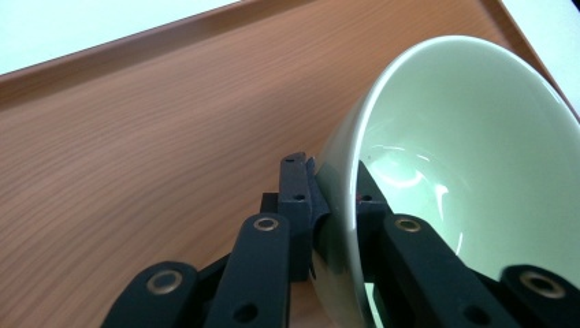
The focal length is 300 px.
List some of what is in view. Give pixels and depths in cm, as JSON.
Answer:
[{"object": "bowl", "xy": [472, 157], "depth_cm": 16.4}]

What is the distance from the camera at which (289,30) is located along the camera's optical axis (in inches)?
7.03

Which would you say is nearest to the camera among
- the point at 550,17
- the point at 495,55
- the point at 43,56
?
the point at 495,55

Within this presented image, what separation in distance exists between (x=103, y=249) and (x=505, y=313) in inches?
5.25

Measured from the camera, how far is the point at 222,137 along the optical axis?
14.9 centimetres

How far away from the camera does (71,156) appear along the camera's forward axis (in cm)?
12.4

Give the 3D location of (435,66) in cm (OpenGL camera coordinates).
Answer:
(5.9, 4.0, -11.9)

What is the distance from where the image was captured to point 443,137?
0.541 feet

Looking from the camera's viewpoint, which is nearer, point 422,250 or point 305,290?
point 422,250

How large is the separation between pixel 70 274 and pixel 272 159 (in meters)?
0.10

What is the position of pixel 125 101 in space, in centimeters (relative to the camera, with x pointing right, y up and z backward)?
(-7.7, 2.9, -13.7)

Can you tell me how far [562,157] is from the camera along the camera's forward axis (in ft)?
0.41

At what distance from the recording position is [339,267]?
0.08m

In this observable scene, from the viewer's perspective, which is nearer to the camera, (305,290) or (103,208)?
(103,208)

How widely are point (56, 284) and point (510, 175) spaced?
211mm

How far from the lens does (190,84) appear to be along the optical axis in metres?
0.15

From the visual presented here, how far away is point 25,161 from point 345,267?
131 mm

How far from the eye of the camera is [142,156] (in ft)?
0.44
